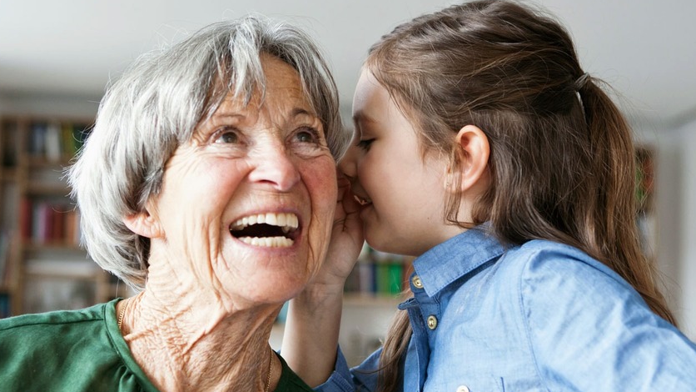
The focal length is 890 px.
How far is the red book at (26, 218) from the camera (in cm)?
699.6
